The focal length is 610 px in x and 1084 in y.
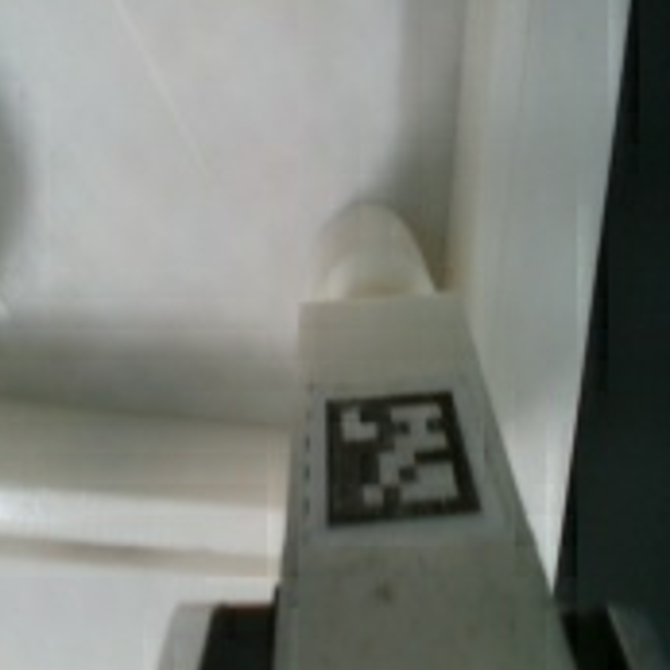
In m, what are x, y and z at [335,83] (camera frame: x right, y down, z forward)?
(0.000, -0.033, 0.142)

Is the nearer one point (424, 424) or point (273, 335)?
point (424, 424)

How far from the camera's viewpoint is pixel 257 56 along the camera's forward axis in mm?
140

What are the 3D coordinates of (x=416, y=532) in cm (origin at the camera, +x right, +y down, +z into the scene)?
(0.9, 1.3, 7.0)

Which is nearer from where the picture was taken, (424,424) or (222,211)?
(424,424)

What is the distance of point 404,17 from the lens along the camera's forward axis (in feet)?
0.46

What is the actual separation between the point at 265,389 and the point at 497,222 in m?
0.06

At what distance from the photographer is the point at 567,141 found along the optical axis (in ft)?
0.40

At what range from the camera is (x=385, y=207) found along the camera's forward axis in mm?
148

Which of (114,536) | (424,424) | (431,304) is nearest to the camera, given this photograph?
(424,424)

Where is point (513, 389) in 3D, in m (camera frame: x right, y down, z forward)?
(0.039, 0.007, 0.131)

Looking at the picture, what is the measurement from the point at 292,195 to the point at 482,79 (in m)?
0.05

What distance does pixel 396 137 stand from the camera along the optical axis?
0.14 m

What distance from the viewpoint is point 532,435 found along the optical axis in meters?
0.13

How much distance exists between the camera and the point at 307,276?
150 millimetres

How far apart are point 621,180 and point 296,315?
8.5cm

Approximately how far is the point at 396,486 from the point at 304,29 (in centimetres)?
8.2

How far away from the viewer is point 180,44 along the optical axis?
13.9cm

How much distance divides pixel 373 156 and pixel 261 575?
0.06 m

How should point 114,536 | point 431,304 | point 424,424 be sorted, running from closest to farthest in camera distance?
point 424,424 < point 431,304 < point 114,536

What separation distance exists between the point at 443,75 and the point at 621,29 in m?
0.04

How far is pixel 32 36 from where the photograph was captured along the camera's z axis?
0.450 feet
